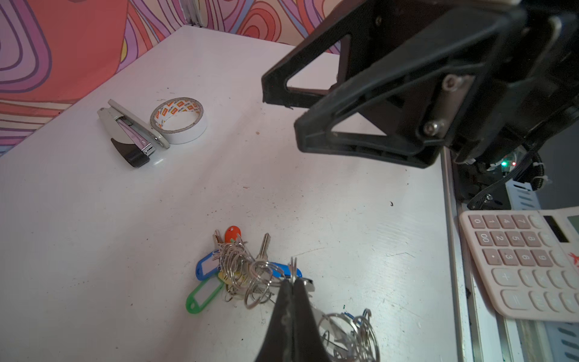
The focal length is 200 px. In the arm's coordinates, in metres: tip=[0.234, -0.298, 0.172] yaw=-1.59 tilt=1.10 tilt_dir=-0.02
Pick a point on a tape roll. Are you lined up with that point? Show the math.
Tape roll: pixel (178, 118)
Going straight down, the gripper lands at: (287, 320)
Gap right in the picture ≈ -0.214 m
Gap up in the picture ≈ 0.305 m
Picture right, in the arm's axes = (cos(yaw), sin(yaw)) = (cos(-1.59), sin(-1.59)) = (-0.019, -1.000)
Picture up, in the arm's axes = (-sin(yaw), cos(yaw)) = (1.000, -0.019)
Move = gap right × picture right + gap up × picture up = -0.214 × (-0.019, -1.000) + 0.305 × (1.000, -0.019) = (0.309, 0.208) m
New position = tip + move = (0.234, -0.298) + (0.309, 0.208) = (0.543, -0.090) m
Length of the move = √(0.309² + 0.208²) = 0.372 m
Lined up (within 0.02 m)? 0.372 ≥ 0.02, so no
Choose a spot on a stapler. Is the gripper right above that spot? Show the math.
Stapler: pixel (121, 122)
Going straight down, the gripper lands at: (287, 320)
Gap right in the picture ≈ -0.287 m
Gap up in the picture ≈ 0.265 m
Picture right, in the arm's axes = (cos(yaw), sin(yaw)) = (cos(-1.59), sin(-1.59)) = (-0.019, -1.000)
Picture up, in the arm's axes = (-sin(yaw), cos(yaw)) = (1.000, -0.019)
Move = gap right × picture right + gap up × picture up = -0.287 × (-0.019, -1.000) + 0.265 × (1.000, -0.019) = (0.270, 0.282) m
New position = tip + move = (0.234, -0.298) + (0.270, 0.282) = (0.504, -0.016) m
Length of the move = √(0.270² + 0.282²) = 0.390 m
Lined up (within 0.02 m)? 0.390 ≥ 0.02, so no
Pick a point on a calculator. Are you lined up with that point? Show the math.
Calculator: pixel (523, 245)
Going straight down, the gripper lands at: (287, 320)
Gap right in the picture ≈ 0.289 m
Gap up in the picture ≈ 0.069 m
Picture right, in the arm's axes = (cos(yaw), sin(yaw)) = (cos(-1.59), sin(-1.59)) = (-0.019, -1.000)
Picture up, in the arm's axes = (-sin(yaw), cos(yaw)) = (1.000, -0.019)
Move = gap right × picture right + gap up × picture up = 0.289 × (-0.019, -1.000) + 0.069 × (1.000, -0.019) = (0.064, -0.290) m
New position = tip + move = (0.234, -0.298) + (0.064, -0.290) = (0.298, -0.588) m
Length of the move = √(0.064² + (-0.290)²) = 0.297 m
Lined up (within 0.02 m)? 0.297 ≥ 0.02, so no
